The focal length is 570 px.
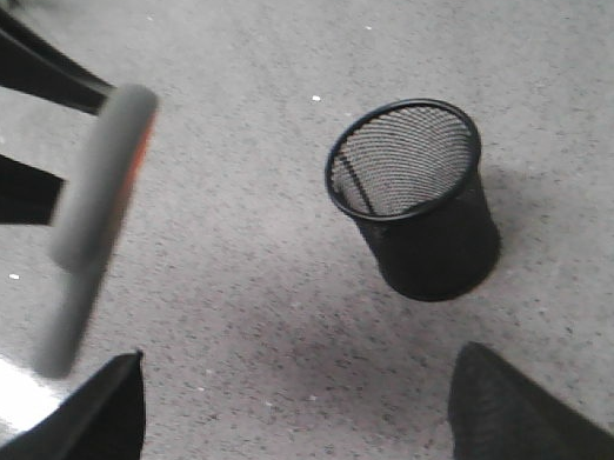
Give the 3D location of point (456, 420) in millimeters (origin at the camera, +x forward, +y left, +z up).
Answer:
(112, -29, -37)

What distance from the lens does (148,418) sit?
0.11 meters

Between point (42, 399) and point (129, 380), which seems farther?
point (42, 399)

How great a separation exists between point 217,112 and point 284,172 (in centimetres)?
13.5

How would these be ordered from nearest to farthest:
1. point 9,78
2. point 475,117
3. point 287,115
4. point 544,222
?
point 9,78 < point 544,222 < point 475,117 < point 287,115

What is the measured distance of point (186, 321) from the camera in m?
0.44

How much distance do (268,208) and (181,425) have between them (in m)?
0.18

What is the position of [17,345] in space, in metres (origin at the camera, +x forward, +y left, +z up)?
(0.505, 0.254, -0.101)

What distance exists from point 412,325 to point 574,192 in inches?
5.39

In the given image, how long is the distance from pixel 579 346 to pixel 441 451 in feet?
0.31

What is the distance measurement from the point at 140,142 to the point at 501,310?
279mm

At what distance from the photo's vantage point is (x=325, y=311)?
39.9cm

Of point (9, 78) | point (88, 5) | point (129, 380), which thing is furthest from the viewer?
point (88, 5)

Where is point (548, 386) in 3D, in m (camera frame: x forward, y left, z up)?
(0.316, -0.131, -0.085)

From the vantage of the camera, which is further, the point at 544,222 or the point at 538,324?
the point at 544,222

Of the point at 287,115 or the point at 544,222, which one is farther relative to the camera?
the point at 287,115

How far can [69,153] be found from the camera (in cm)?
65.4

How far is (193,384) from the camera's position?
0.41m

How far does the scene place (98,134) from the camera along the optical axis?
12.3 cm

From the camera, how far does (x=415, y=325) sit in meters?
0.37

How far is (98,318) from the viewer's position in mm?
483

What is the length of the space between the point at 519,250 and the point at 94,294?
0.982 feet

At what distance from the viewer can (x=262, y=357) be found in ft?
1.31
